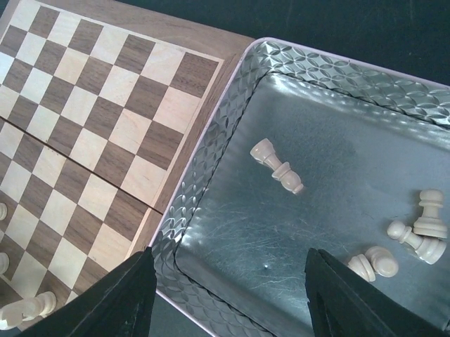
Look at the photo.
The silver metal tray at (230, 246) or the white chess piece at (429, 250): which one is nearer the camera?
The white chess piece is closer to the camera.
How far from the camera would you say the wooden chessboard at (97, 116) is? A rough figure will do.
Its depth is about 228 mm.
